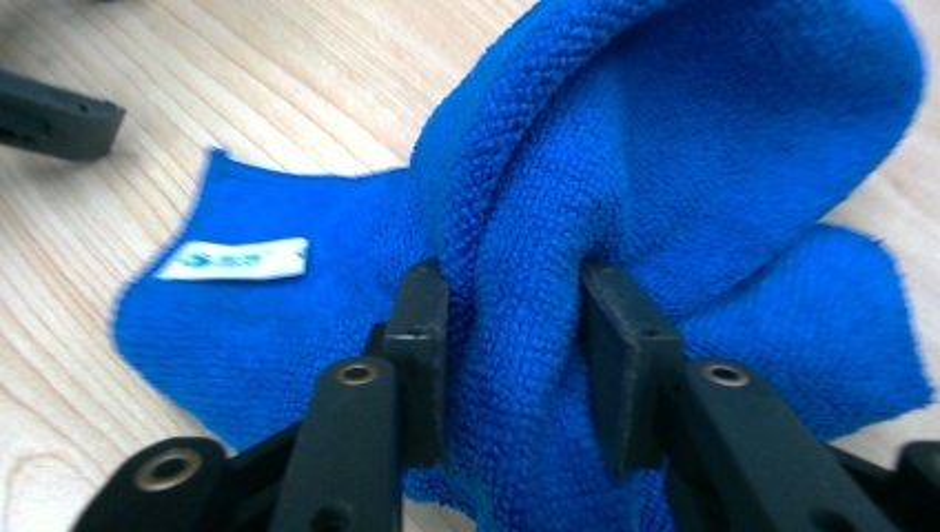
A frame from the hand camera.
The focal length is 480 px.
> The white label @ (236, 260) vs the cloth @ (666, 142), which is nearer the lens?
the cloth
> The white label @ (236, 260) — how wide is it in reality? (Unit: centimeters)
1.1 cm
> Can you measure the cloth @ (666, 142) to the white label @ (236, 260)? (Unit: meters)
0.116 m
